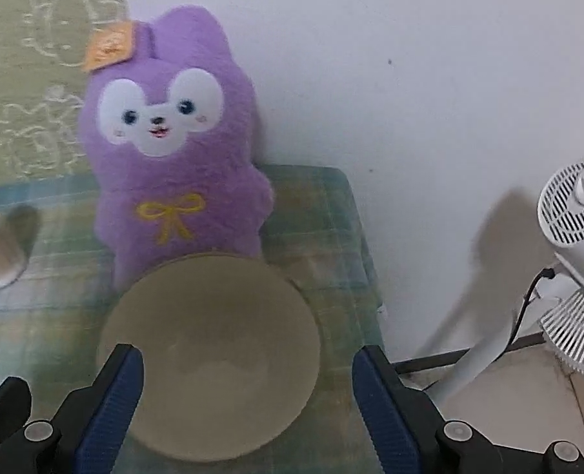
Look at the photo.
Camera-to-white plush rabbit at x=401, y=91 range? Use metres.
There isn't a white plush rabbit in this view.

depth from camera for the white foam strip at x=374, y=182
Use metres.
I can't spot any white foam strip.

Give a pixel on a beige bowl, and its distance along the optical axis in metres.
x=214, y=357, 0.244 m

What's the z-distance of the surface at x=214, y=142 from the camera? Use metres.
The depth is 0.261 m.

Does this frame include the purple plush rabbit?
Yes

